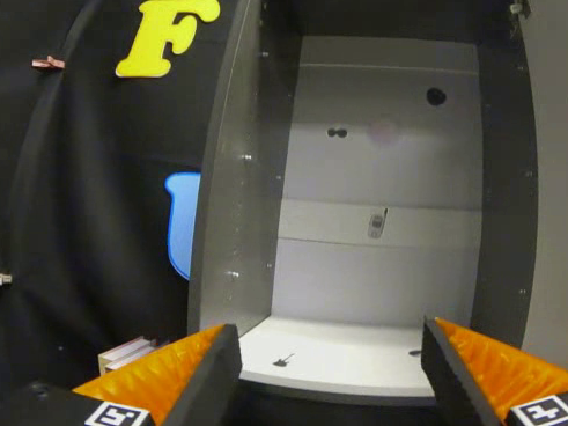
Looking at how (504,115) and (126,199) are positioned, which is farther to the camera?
(126,199)

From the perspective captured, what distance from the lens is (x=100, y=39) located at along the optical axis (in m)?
0.953

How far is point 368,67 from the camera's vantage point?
63.5cm

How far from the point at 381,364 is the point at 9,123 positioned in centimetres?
110.2

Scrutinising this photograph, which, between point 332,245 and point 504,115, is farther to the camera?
point 332,245

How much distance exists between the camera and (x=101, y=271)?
0.900 m

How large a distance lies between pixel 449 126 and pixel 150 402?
0.652 meters

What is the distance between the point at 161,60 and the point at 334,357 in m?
0.934

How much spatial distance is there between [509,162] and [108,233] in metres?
0.915

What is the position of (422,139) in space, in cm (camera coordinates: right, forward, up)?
(24.6, 60.9, 14.4)

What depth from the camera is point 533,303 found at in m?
0.333

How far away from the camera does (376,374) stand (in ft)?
1.298

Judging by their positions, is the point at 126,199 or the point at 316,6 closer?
the point at 316,6

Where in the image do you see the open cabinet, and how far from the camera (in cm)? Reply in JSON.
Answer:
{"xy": [384, 197], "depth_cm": 61.9}

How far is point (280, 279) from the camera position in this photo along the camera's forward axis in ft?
2.118

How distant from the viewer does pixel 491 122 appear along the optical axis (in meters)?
0.524

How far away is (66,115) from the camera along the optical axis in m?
0.928

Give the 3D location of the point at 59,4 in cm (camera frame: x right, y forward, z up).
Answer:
(-78.7, 87.5, 73.1)
